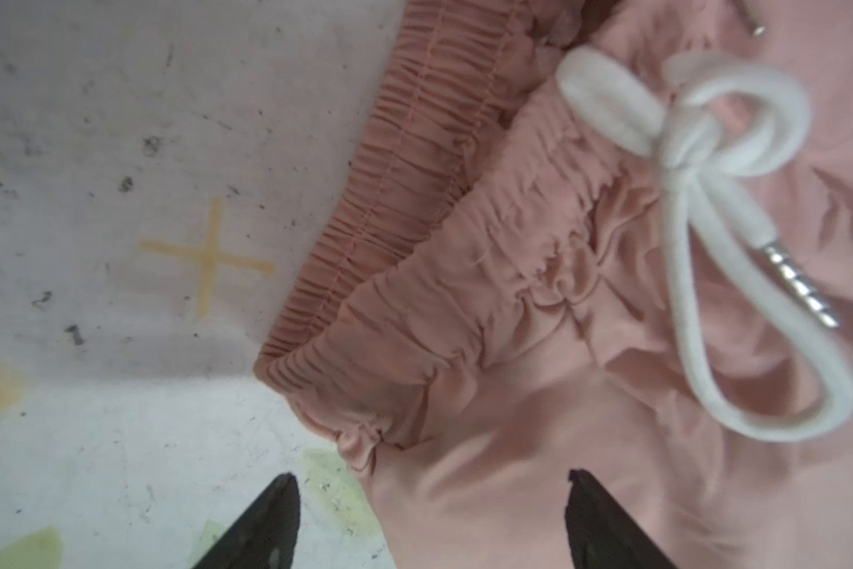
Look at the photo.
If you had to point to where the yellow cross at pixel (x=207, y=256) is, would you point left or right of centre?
left
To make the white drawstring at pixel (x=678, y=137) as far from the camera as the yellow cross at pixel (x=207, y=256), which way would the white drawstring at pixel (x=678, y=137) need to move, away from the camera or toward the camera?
away from the camera
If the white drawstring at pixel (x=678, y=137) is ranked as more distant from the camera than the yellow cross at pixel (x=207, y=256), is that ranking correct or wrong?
wrong
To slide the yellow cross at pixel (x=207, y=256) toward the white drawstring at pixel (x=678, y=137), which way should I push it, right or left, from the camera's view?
right
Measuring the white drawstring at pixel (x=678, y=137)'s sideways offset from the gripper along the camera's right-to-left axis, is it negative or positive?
negative
